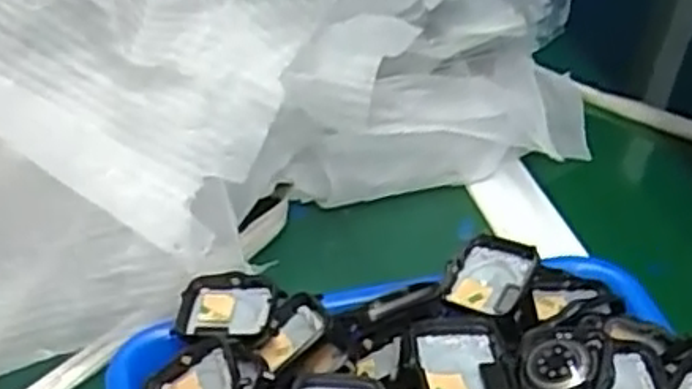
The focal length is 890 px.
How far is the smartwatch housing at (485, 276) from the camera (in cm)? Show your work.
Opposite edges: (504, 239), (476, 314)
Physical span ≈ 3.7 cm
Span in pixels = √((504 − 476)² + (314 − 239)²) = 80 px
Depth = focal length × physical span / span in pixels = 890 × 3.7 / 80 = 41.2 cm
